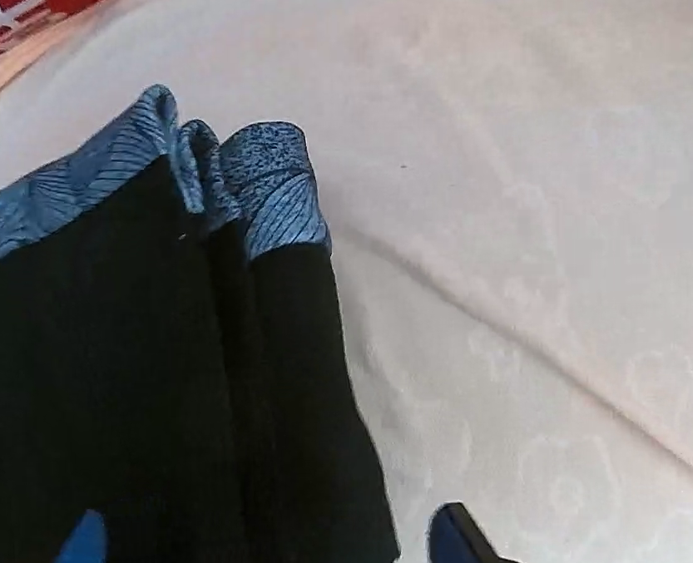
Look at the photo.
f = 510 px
[request] Based on this photo, what's the distance between the point at (318, 335) and the point at (74, 239)?
[a] 0.133 m [b] 0.187 m [c] 0.094 m [d] 0.263 m
[reply] [c]
[request] Based on this photo, what's the distance between the point at (296, 214) and the point at (185, 274)?
[a] 0.044 m [b] 0.080 m
[reply] [a]
[request] Based on this photo, what's the distance between the point at (67, 172) and the point at (624, 482)?
[a] 0.400 m [b] 0.245 m
[reply] [b]
[request] Which of the point at (185, 274) and the point at (624, 482) is at the front, depth-wise?
[a] the point at (185, 274) [b] the point at (624, 482)
[reply] [a]
[request] From the camera's point of view, which is nearer: the point at (318, 335) or the point at (383, 124)?
[a] the point at (318, 335) [b] the point at (383, 124)
[reply] [a]
[request] Work out how far the point at (67, 172) is from the camera's viewpoint.
[a] 0.170 m [b] 0.060 m [c] 0.101 m
[reply] [a]
[request] Range to the point at (74, 239)?
[a] 0.165 m [b] 0.081 m [c] 0.339 m
[reply] [a]
